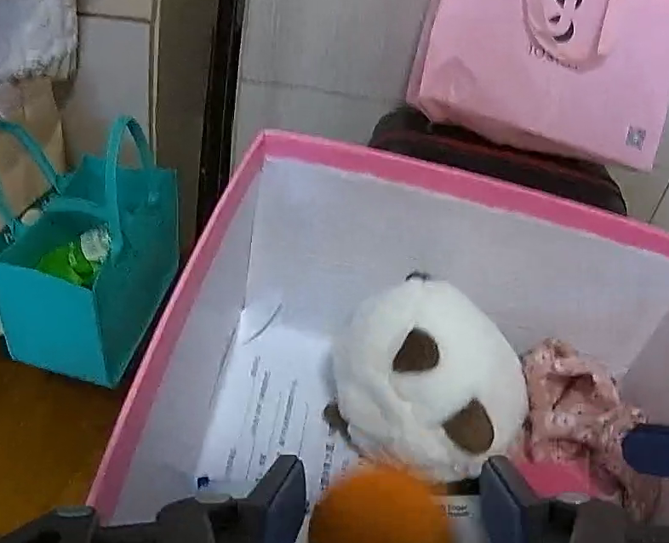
**How far does the spot at pixel (191,168) lie from the point of view of this shot? I need it in centimetres. Digits only.**
119.4

**is the pink tote bag at (550,44) behind the spot at pixel (49,462) depth-wise
True or false?**
false

**How far off is the pink floral cloth from whoever took this picture? I need it in centimetres. Digits only.**
23.7

**For the log: distance between the spot at pixel (42,307) and the white plush toy at (431,385)? I need it in centimetres. Digits only.**
66.9

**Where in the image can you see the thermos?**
not in the image

**ok so the pink box at (465,180) and the spot at pixel (89,404), which one is further away from the camera in this shot**
spot at pixel (89,404)

